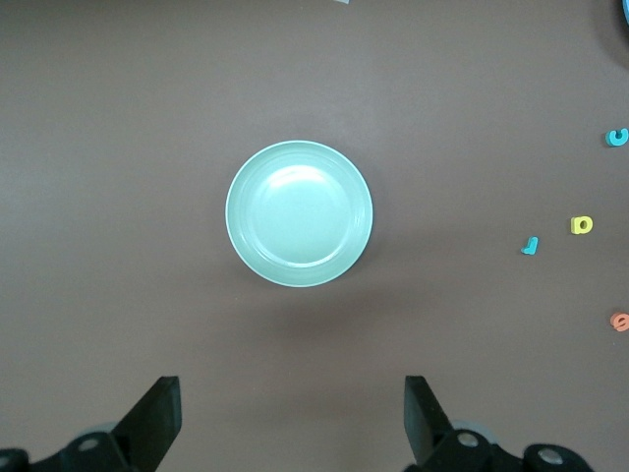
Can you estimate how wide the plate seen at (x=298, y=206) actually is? I'd put it at 0.195 m.
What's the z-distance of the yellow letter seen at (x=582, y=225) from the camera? Looks like 0.531 m.
